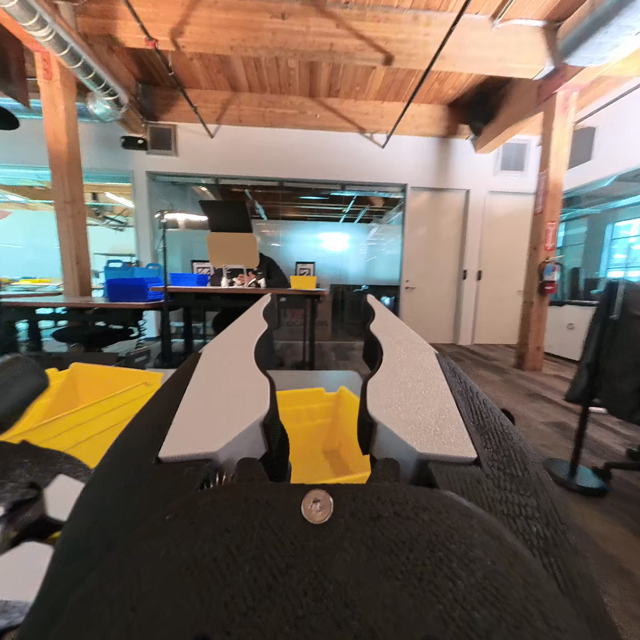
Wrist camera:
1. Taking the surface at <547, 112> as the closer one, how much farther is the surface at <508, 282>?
1.48 m
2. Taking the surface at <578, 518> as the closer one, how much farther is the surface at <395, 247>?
3.09 m
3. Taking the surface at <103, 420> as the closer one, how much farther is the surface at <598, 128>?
3.16 m
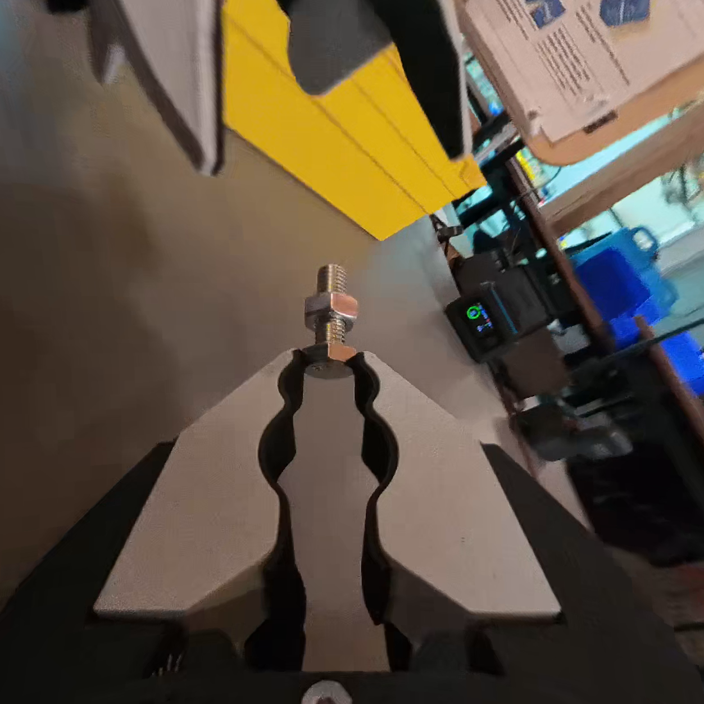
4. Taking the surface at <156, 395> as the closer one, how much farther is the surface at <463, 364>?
0.32 m
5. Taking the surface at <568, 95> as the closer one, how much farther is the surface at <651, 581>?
2.61 m
